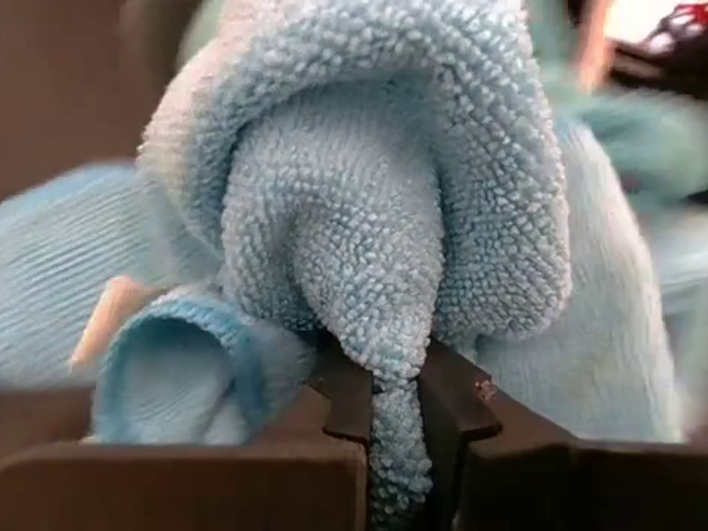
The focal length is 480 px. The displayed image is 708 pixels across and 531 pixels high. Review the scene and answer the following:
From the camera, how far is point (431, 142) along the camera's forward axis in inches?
3.58

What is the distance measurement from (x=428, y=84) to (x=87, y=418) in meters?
0.186

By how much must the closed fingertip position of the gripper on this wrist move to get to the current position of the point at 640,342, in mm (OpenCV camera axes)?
(59, -3, 0)

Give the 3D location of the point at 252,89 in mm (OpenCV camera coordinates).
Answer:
(-19, -32, 86)

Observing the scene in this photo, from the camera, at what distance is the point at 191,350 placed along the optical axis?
0.102 metres

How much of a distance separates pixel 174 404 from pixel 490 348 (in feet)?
0.235

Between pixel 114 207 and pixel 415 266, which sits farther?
pixel 114 207

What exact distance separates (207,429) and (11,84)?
0.254 m

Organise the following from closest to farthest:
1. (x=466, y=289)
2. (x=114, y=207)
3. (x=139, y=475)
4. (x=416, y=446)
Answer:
(x=139, y=475)
(x=416, y=446)
(x=466, y=289)
(x=114, y=207)

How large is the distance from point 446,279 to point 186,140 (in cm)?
6.0

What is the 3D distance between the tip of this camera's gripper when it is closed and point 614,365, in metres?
0.053

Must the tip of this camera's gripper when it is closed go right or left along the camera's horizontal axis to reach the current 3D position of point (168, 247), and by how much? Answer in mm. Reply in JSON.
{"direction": "left", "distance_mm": 53}

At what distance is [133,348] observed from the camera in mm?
102

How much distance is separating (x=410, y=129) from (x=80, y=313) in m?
0.092

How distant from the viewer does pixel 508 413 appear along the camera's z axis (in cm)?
6.6

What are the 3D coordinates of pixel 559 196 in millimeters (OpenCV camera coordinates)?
(38, -13, 90)

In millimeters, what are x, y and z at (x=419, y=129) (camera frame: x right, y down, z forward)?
(12, -26, 91)

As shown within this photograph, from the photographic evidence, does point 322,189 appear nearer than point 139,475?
No

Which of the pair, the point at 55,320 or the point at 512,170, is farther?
the point at 55,320

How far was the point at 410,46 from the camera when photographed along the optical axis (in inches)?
3.18

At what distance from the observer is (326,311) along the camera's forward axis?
3.52 inches

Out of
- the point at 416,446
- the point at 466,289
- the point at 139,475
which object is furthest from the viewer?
the point at 466,289

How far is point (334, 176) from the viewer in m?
0.086

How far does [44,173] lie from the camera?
233 mm

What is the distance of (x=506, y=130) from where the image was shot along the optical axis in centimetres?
8.5

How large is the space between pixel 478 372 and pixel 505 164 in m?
0.037

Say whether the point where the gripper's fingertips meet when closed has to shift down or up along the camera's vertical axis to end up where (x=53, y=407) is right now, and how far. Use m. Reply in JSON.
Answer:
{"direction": "down", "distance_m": 0.037}
